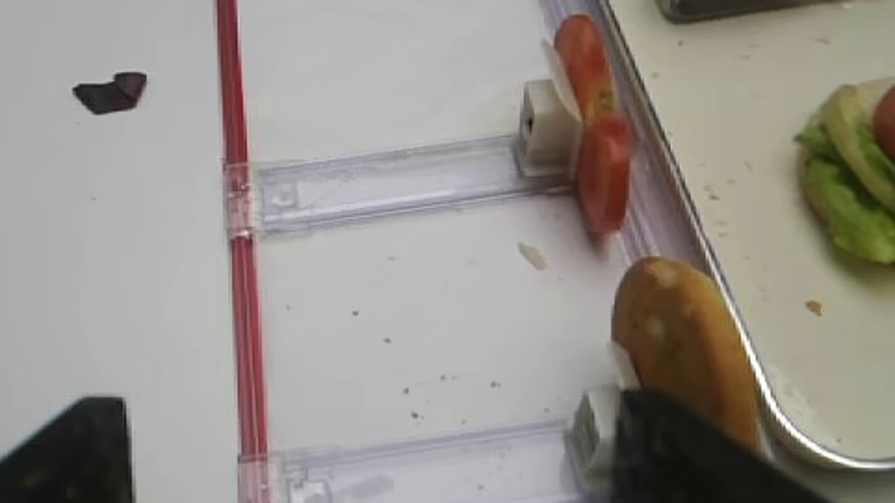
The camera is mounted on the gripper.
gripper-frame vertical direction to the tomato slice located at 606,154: down
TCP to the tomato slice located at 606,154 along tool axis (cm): 23.1
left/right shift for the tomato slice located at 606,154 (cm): 9.2 right
